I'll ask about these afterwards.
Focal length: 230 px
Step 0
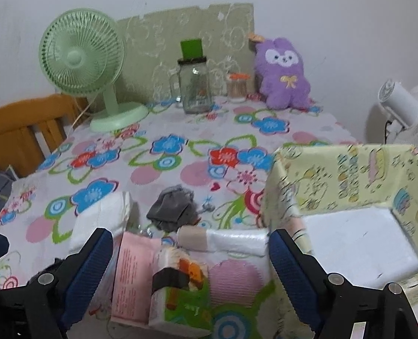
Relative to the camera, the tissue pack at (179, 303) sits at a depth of 15 cm.
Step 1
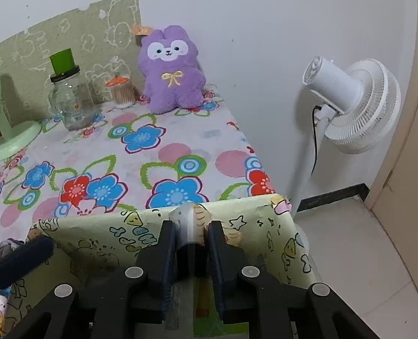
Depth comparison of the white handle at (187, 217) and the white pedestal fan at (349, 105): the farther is the white pedestal fan.
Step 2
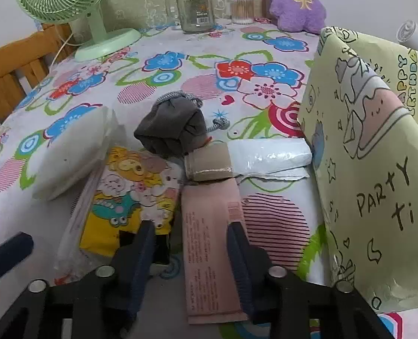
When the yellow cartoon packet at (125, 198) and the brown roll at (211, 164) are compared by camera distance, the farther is the brown roll.
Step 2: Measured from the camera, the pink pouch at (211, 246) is 13 cm away.
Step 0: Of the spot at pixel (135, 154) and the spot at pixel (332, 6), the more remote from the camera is the spot at pixel (332, 6).
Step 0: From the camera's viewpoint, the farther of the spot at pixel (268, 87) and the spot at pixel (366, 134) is the spot at pixel (366, 134).
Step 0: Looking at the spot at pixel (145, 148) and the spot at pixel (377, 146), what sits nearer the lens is the spot at pixel (377, 146).
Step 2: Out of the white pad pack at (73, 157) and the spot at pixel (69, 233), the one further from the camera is the white pad pack at (73, 157).
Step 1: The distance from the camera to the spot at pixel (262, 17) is 51 cm.
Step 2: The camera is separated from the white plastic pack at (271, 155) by 16 cm.
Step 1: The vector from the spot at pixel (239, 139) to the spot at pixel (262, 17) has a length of 39 cm.
